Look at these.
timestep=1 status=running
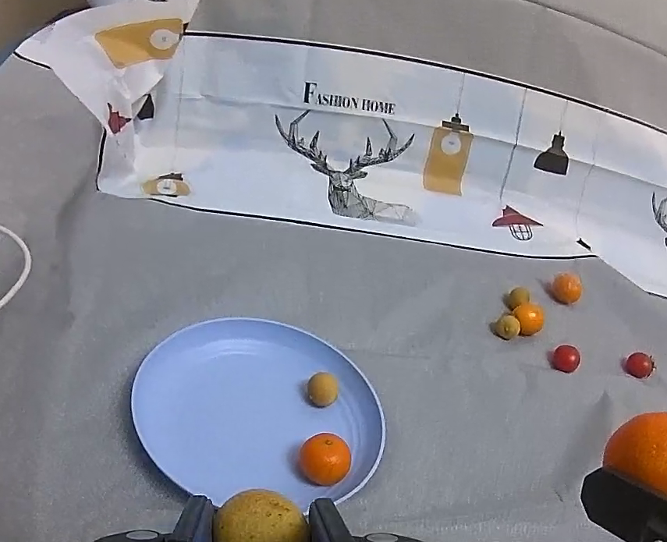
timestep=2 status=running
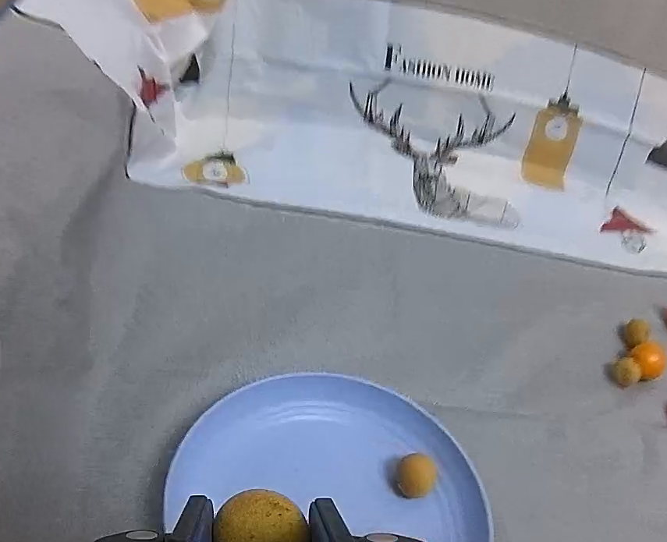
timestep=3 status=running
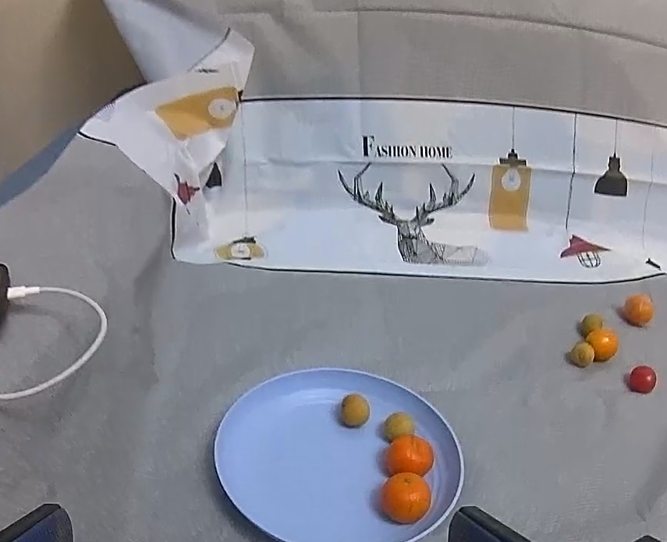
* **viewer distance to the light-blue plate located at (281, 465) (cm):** 43
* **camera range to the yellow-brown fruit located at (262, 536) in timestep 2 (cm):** 12
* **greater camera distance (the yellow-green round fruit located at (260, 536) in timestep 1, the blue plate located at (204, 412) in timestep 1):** blue plate
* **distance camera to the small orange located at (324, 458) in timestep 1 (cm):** 39
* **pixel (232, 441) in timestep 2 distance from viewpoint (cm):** 33
